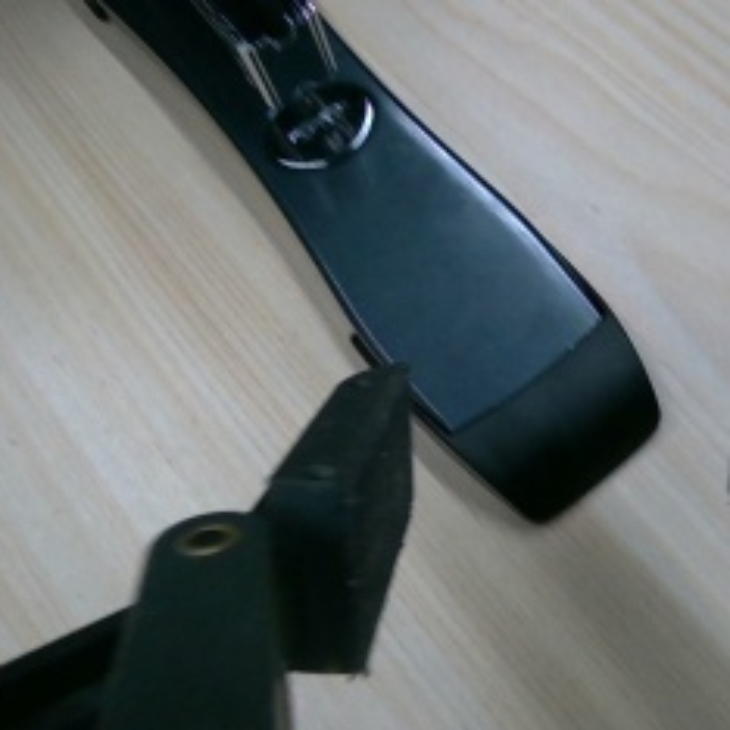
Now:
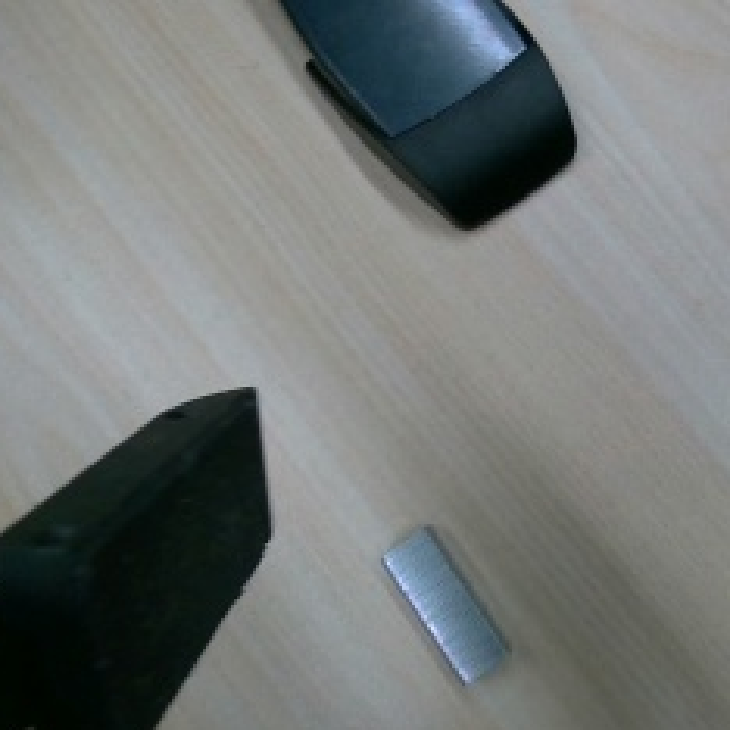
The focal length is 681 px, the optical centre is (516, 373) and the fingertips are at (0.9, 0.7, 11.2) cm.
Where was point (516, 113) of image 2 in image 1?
[590, 390]
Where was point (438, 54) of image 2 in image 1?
[501, 330]
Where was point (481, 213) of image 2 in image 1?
[554, 505]
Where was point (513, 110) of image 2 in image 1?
[587, 388]
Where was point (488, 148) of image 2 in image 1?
[561, 433]
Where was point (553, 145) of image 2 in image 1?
[632, 417]
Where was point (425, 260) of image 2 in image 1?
[495, 562]
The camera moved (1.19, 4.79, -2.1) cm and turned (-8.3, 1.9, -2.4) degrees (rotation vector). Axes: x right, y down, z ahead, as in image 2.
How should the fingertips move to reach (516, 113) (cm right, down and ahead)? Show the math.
Same point in image 1: (590, 390)
Lens distortion: small
With the camera's turn undone = (590, 390) rotated by (8.3, -1.9, 2.4) degrees = (569, 294)
Disparity in y = 294 - 113 = 181 px
Pixels from centre = 294 - 373 = -79 px
Depth = (focal length · move down - pixels from centre · move ahead) / disparity = (681 · 4.79 - (-79) · (-2.1)) / 181 = (3261.99 - 165.9) / 181 = 3096.09 / 181 = 17.1 cm
Right of the camera = (x - centre x) · depth / focal length = (516 - 516) · 17.1 / 681 = 0.0 cm
Down from the camera = (y - centre y) · depth / focal length = (113 - 373) · 17.1 / 681 = -6.5 cm
Offset = (right, down, depth) - fingertips = (0.0, -6.5, 17.1) - (0.9, 0.7, 11.2) = (-0.9, -7.2, 5.9) cm
Is that point where the fingertips would close? no
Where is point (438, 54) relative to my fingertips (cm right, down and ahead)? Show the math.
Same point in image 1: (501, 330)
Lens distortion: small
With the camera's turn undone = (501, 330) rotated by (8.3, -1.9, 2.4) degrees = (482, 228)
Disparity in y = 228 - 54 = 174 px
Pixels from centre = 228 - 373 = -145 px
Depth = (focal length · move down - pixels from centre · move ahead) / disparity = (681 · 4.79 - (-145) · (-2.1)) / 174 = (3261.99 - 304.5) / 174 = 2957.49 / 174 = 17.0 cm
Right of the camera = (x - centre x) · depth / focal length = (438 - 516) · 17.0 / 681 = -1.9 cm
Down from the camera = (y - centre y) · depth / focal length = (54 - 373) · 17.0 / 681 = -8.0 cm
Offset = (right, down, depth) - fingertips = (-1.9, -8.0, 17.0) - (0.9, 0.7, 11.2) = (-2.8, -8.7, 5.8) cm
Is that point where the fingertips would close? no
